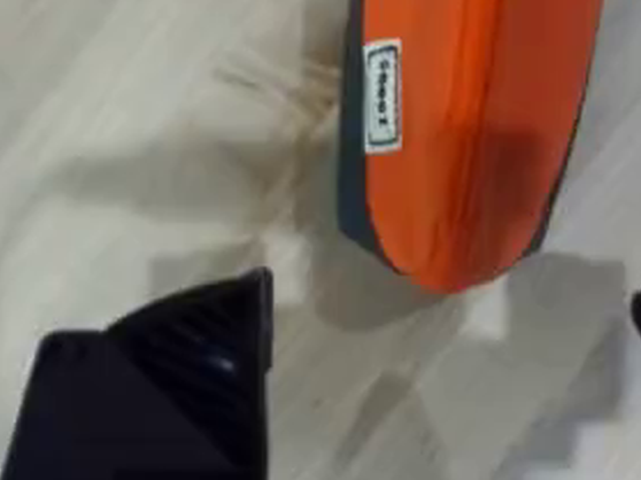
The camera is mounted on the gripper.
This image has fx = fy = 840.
(1) Determine whether pixel (619, 14) is located at a distance greater than 45 centimetres from the camera.
Solution: no
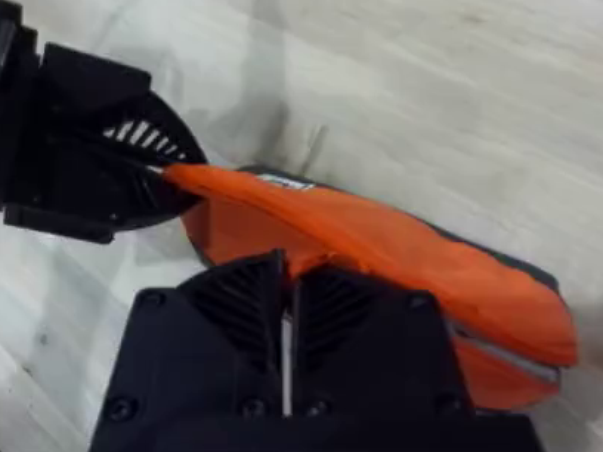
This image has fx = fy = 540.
(2) Determine whether pixel (374, 401) is located at a distance greater than 5.6 centimetres from the camera.
Solution: yes
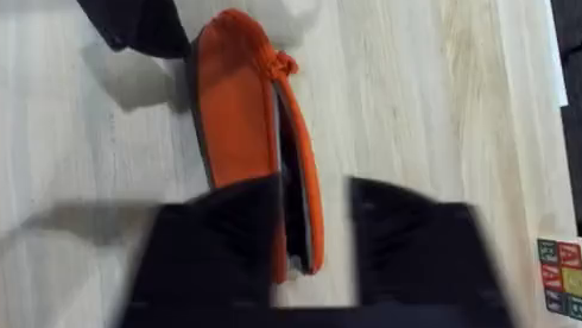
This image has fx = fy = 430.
(3) Determine whether pixel (569, 252) is located at a distance greater than 30 centimetres from the camera.
Solution: yes
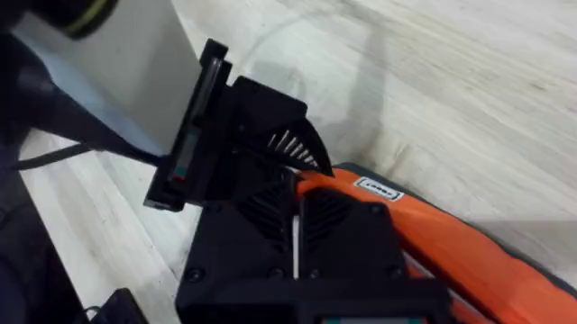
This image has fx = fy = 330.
(4) Determine whether pixel (218, 298) is located at a distance greater than 20 centimetres from the camera.
Solution: no
